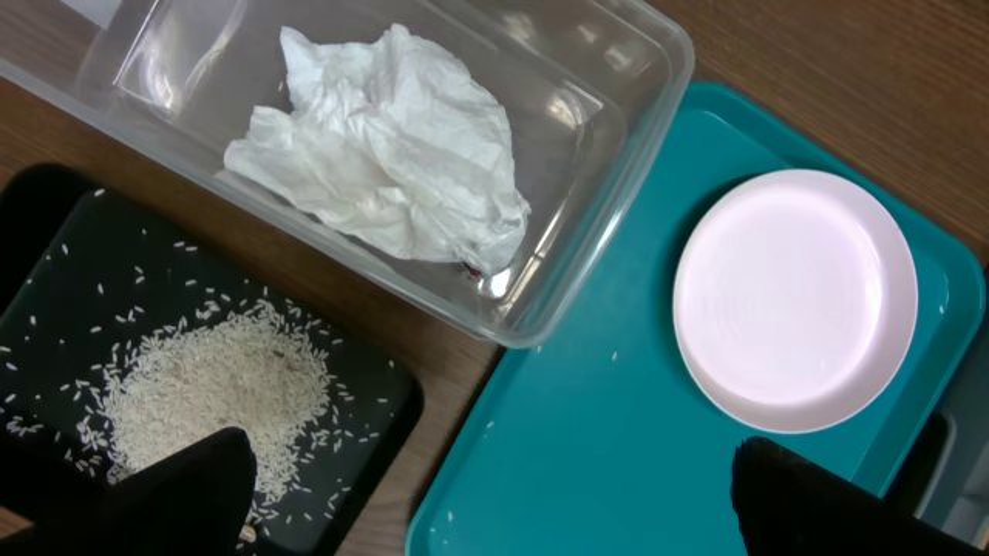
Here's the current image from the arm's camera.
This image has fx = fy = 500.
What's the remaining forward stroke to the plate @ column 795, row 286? The plate @ column 795, row 286 is 26.3 centimetres ahead.
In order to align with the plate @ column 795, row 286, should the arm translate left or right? I'd say right.
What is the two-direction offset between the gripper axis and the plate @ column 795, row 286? The gripper should go 22.4 centimetres to the right and 9.6 centimetres down.
